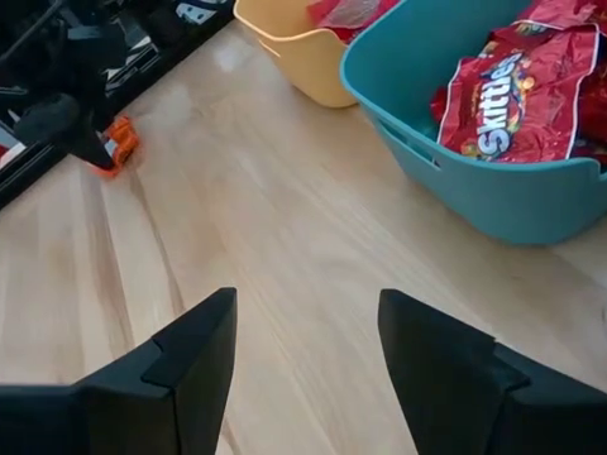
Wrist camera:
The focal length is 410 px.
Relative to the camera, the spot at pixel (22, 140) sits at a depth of 349 mm.
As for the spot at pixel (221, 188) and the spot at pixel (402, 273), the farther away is the spot at pixel (221, 188).
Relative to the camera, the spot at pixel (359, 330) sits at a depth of 226 mm.
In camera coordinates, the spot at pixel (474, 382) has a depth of 67 mm.
